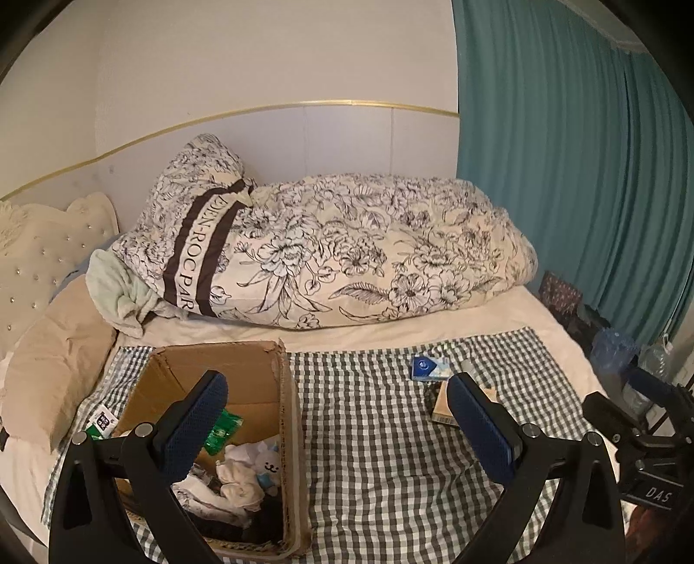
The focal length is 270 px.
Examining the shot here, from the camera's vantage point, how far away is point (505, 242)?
0.69 meters

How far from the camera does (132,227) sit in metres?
1.25

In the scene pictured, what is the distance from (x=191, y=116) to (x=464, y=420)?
58.61 inches

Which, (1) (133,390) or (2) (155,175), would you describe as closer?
(1) (133,390)

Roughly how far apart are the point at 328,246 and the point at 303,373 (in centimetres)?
28.4

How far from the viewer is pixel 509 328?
22.45 inches

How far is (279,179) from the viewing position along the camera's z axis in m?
1.15

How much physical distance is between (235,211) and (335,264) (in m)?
0.29

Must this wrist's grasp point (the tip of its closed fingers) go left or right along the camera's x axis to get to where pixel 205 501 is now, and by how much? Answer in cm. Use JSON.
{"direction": "left", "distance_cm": 15.2}

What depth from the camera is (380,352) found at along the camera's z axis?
0.55 meters

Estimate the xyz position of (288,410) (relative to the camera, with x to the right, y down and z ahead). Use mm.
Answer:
(-57, 132, 293)

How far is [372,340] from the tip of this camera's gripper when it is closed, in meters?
0.47

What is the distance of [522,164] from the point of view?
1.08m

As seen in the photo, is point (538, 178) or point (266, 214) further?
point (538, 178)

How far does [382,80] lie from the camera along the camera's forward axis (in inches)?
35.12

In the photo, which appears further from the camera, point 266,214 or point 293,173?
point 293,173

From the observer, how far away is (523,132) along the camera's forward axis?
97.4 cm

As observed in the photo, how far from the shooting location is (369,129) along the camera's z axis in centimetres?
102.5

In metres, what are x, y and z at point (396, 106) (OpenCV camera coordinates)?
(0.270, -0.860, 0.959)

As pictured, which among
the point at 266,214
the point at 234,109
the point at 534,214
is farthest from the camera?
the point at 534,214

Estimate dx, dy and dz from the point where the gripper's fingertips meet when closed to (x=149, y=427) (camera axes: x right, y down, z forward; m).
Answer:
(-0.062, 0.009, -0.065)

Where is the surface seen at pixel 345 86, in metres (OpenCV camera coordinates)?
(0.041, -0.932, 0.915)

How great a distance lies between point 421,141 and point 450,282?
2.689ft

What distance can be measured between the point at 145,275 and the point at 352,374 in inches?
21.18

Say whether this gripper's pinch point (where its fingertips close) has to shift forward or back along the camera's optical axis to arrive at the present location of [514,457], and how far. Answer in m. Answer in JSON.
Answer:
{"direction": "back", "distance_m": 0.075}

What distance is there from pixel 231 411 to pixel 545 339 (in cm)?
72.1

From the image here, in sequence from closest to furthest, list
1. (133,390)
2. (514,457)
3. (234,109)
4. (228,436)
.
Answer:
1. (514,457)
2. (133,390)
3. (228,436)
4. (234,109)
